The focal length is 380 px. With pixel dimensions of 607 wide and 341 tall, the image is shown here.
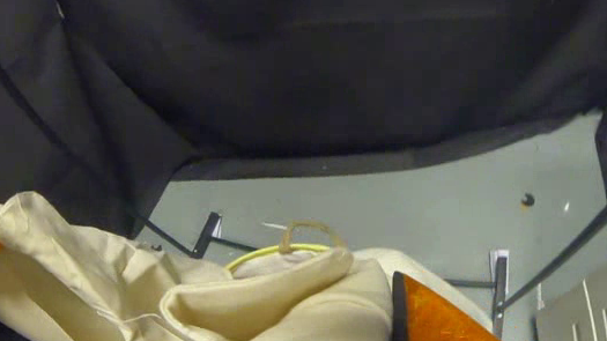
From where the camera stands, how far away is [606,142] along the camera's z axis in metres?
0.953

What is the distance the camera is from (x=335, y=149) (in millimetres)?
1128

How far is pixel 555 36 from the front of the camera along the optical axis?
0.712m

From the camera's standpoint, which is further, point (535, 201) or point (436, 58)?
point (535, 201)

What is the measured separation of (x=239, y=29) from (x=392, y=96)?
426 millimetres

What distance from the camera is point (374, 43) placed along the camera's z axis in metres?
0.777

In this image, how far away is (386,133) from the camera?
1.020m

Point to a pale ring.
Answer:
(279,254)

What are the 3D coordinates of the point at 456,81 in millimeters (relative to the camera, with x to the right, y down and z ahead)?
(383, -254, 851)

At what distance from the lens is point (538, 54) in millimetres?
771

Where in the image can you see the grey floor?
(431, 220)

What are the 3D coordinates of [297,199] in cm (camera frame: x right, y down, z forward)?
(-2.2, 11.2, 125.7)

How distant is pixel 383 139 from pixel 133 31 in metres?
0.771

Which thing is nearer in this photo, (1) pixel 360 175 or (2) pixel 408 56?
(2) pixel 408 56

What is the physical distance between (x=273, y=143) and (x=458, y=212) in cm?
60.9

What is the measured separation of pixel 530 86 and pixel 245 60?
30.48 inches

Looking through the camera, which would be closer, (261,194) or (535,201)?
(535,201)

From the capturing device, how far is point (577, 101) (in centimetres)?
90.4

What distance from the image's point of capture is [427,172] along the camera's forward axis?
1.163 m
